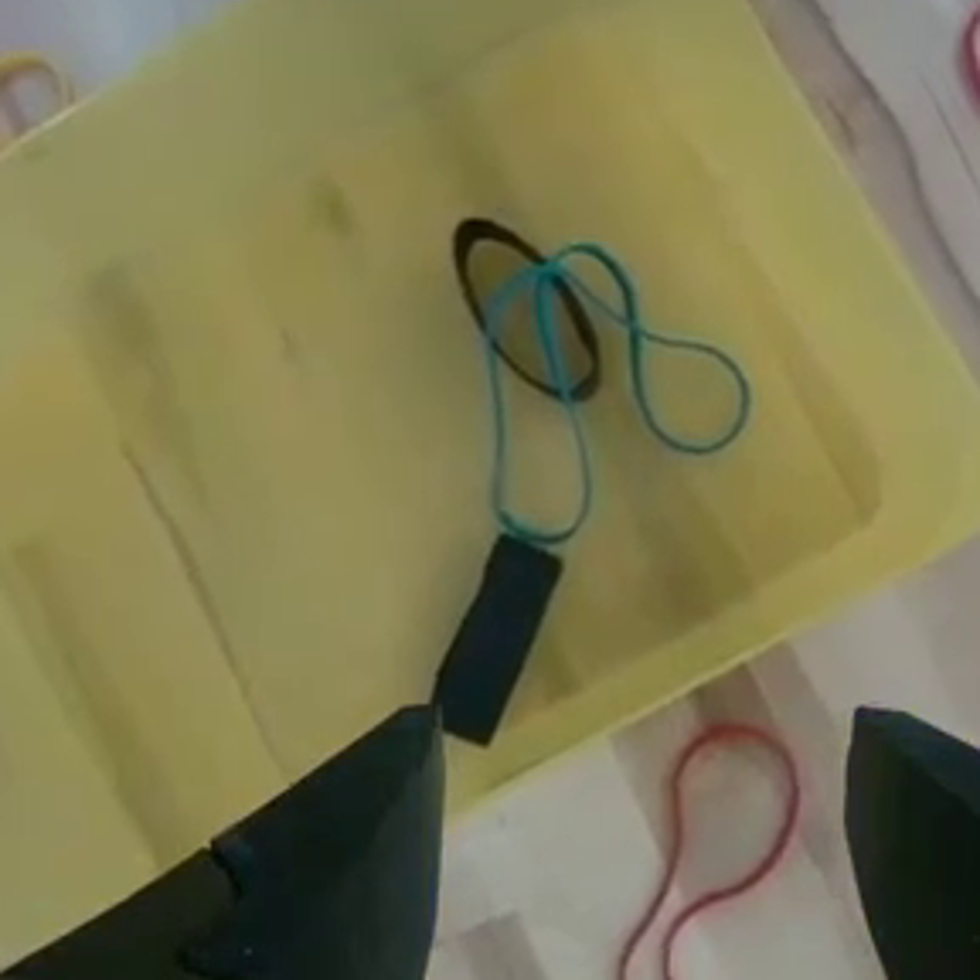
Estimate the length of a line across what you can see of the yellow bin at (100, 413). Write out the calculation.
Actual size: about 21.1 cm
Opposite edges: (163, 55), (533, 764)
Size in the image = sqrt((533 - 163)^2 + (764 - 55)^2) = 800 px
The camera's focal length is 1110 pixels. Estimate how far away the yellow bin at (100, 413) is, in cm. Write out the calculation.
Depth = focal length * actual size / size in the image = 1110 * 21.1 / 800 = 29.3 cm
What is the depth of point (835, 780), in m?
0.300
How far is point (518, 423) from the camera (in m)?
0.307
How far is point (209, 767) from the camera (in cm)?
31.3
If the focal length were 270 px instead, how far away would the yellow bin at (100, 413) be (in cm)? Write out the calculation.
Depth = focal length * actual size / size in the image = 270 * 21.1 / 800 = 7.1 cm
